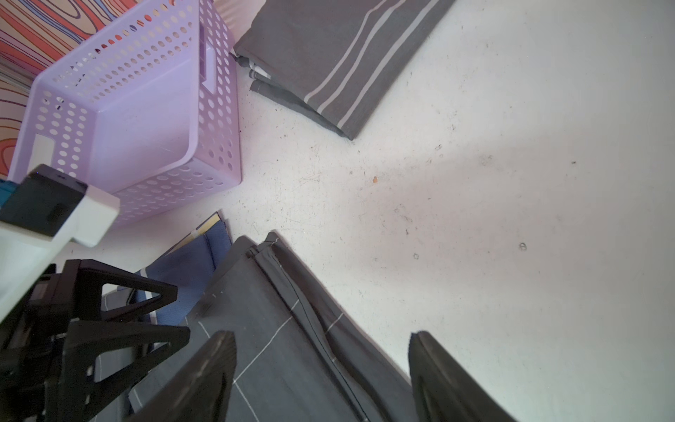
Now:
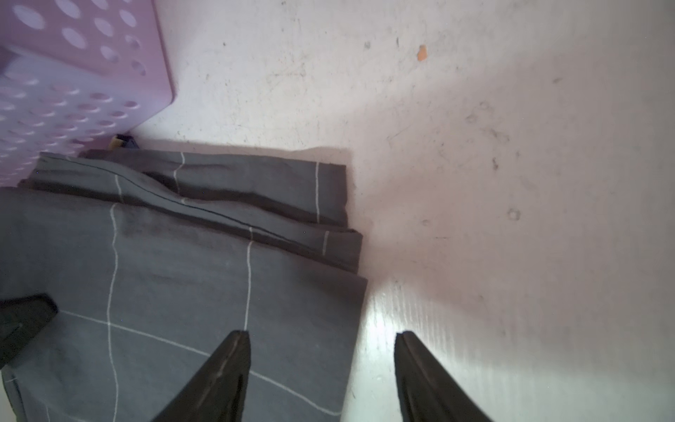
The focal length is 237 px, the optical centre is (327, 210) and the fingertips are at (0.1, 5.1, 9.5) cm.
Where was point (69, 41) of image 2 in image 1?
[210, 154]
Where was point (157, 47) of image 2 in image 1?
[238, 155]
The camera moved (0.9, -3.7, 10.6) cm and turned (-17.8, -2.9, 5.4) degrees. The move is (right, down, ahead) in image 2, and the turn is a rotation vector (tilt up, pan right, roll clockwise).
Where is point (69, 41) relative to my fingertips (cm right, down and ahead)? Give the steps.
In image 1: (210, 154)
Lens distortion: small
With the camera's turn undone = (210, 154) rotated by (17.8, 2.9, -5.4) degrees = (202, 83)
Parallax in x = 202 - 69 = 133 px
Pixels from centre = 202 - 327 = -125 px
Depth = (focal length * move right - pixels from centre * move ahead) / parallax = (237 * 0.9 - (-125) * 10.6) / 133 = (213.3 - (-1325)) / 133 = 1538.3 / 133 = 11.6 cm
Right of the camera: about -12.7 cm
Down from the camera: about -7.8 cm
Offset = (right, down, depth) - fingertips = (-12.7, -7.8, 11.6) - (0.1, 5.1, 9.5) = (-12.8, -12.9, 2.1) cm
Between the fingers? no
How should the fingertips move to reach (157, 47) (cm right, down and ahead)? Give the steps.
In image 1: (238, 155)
Lens distortion: small
With the camera's turn undone = (238, 155) rotated by (17.8, 2.9, -5.4) degrees = (232, 80)
Parallax in x = 232 - 157 = 75 px
Pixels from centre = 232 - 327 = -95 px
Depth = (focal length * move right - pixels from centre * move ahead) / parallax = (237 * 0.9 - (-95) * 10.6) / 75 = (213.3 - (-1007)) / 75 = 1220.3 / 75 = 16.3 cm
Right of the camera: about -11.7 cm
Down from the camera: about -10.5 cm
Offset = (right, down, depth) - fingertips = (-11.7, -10.5, 16.3) - (0.1, 5.1, 9.5) = (-11.8, -15.6, 6.8) cm
Between the fingers? no
